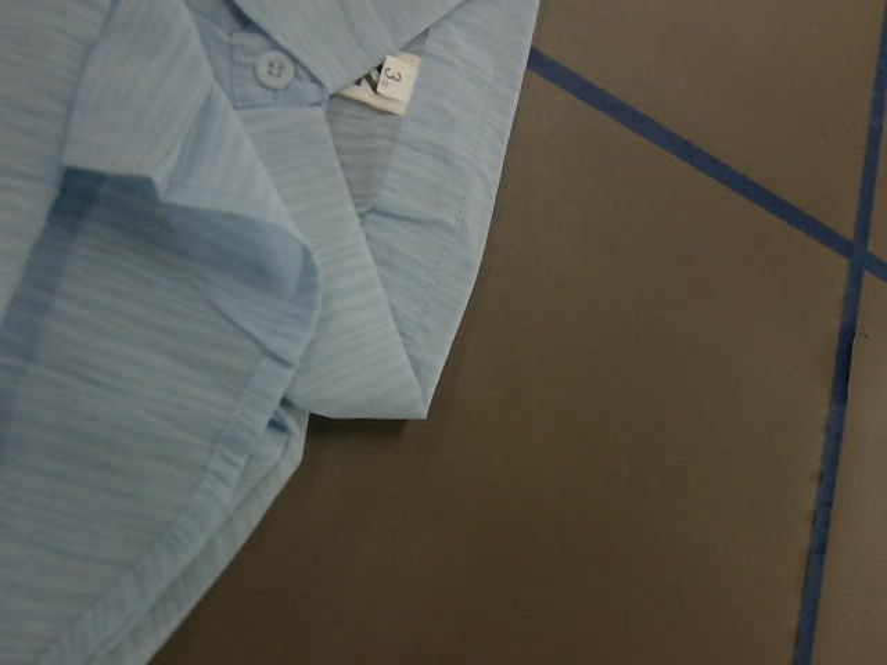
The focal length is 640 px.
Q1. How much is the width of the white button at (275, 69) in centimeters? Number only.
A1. 1.2

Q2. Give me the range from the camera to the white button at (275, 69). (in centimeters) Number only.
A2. 20.8

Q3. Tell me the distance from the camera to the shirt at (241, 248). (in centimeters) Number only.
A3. 18.9

